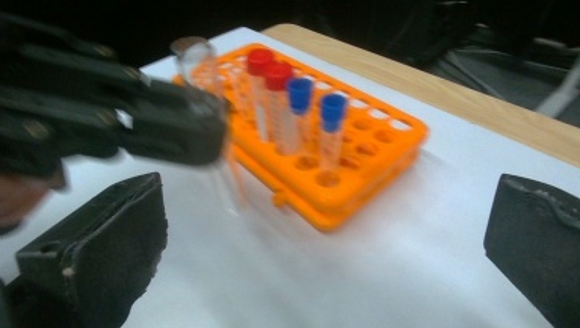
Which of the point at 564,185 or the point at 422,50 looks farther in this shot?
the point at 422,50

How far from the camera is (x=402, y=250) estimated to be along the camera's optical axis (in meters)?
0.244

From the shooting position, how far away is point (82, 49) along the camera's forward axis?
0.151m

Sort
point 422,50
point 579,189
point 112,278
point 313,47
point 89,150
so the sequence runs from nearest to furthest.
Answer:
point 112,278
point 89,150
point 579,189
point 313,47
point 422,50

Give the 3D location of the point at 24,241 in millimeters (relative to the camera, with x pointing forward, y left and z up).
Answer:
(270, 220, -64)

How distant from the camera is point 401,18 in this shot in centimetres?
141.1

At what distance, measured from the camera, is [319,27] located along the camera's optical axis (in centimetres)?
153.6

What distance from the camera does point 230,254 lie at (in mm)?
250

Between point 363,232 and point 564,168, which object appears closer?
point 363,232

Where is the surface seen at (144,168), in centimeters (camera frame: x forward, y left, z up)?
(32.4, 14.4, -0.4)

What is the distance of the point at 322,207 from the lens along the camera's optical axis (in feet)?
0.751

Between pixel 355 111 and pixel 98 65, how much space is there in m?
0.204

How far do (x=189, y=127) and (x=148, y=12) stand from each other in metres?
0.994

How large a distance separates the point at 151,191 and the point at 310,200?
0.167 metres

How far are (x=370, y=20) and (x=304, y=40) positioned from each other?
1081mm

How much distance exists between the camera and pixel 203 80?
0.440 feet

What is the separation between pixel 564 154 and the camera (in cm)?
33.1

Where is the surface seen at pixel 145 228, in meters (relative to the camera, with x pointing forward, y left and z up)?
(0.076, 0.033, -0.015)

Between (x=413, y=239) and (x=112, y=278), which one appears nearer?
(x=112, y=278)

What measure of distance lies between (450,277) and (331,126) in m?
0.137

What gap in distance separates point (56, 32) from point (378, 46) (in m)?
1.557

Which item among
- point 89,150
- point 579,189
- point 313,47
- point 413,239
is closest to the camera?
point 89,150

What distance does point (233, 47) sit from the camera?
50.8 cm
